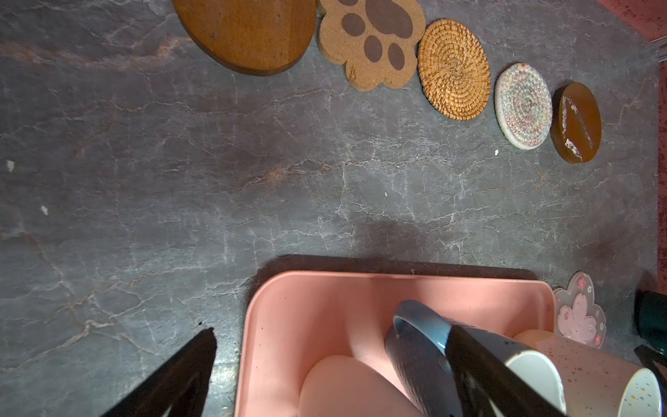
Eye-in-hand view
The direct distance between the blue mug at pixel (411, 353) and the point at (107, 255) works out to 226 mm.
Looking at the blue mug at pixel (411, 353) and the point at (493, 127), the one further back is the point at (493, 127).
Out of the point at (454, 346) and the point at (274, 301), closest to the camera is the point at (454, 346).
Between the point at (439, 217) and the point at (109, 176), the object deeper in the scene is the point at (439, 217).
